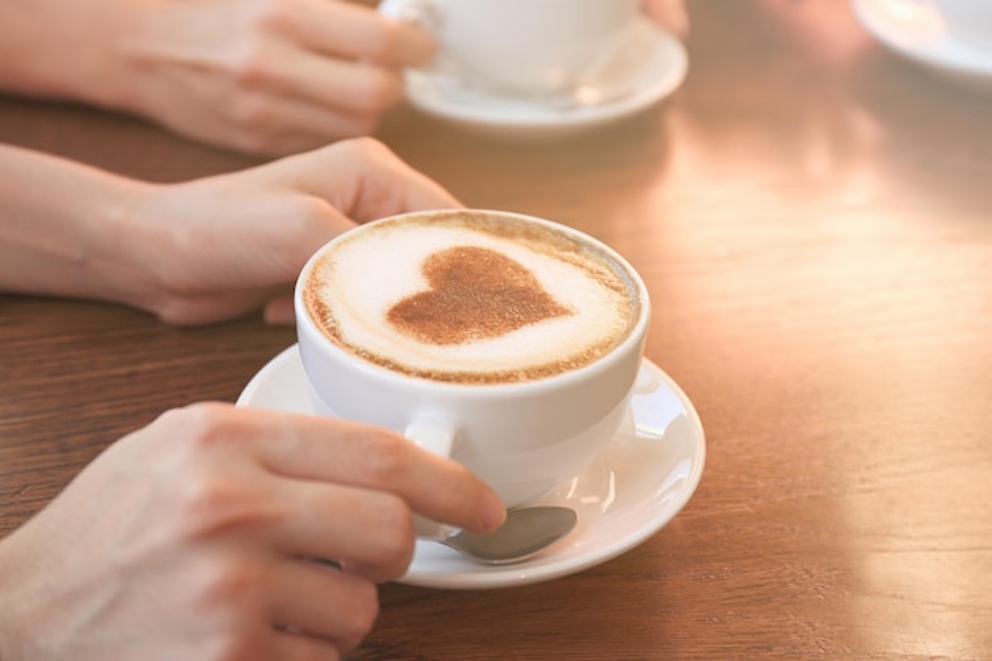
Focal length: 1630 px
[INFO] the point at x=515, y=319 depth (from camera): 53 centimetres
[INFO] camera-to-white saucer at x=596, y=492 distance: 54 centimetres
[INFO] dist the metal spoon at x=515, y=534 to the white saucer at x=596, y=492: 4 centimetres
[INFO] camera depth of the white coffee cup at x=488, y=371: 50 centimetres
